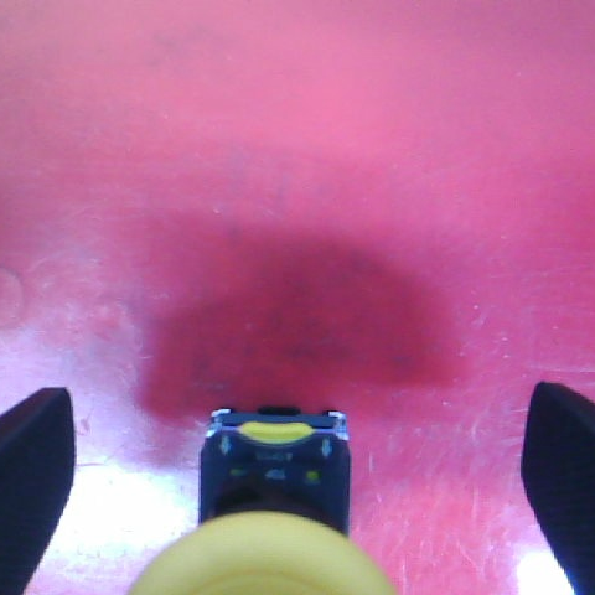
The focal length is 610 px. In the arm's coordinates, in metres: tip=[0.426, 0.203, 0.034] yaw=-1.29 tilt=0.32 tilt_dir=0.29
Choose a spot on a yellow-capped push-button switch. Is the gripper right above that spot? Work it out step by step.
Yellow-capped push-button switch: pixel (262, 433)
Spot straight below the gripper: (300, 418)
Offset right in the picture ≈ -0.008 m
Offset up in the picture ≈ -0.004 m
Picture right, in the arm's axes = (cos(yaw), sin(yaw)) = (cos(-1.29), sin(-1.29)) = (0.277, -0.961)
Picture up, in the arm's axes = (-sin(yaw), cos(yaw)) = (0.961, 0.277)
Move = offset right × picture right + offset up × picture up = -0.008 × (0.277, -0.961) + (-0.004) × (0.961, 0.277) = (-0.006, 0.007) m
Target = tip + move = (0.426, 0.203) + (-0.006, 0.007) = (0.420, 0.210) m
Distance to move = √((-0.006)² + 0.007²) = 0.009 m
Lined up (within 0.02 m)? 0.009 < 0.02, so yes
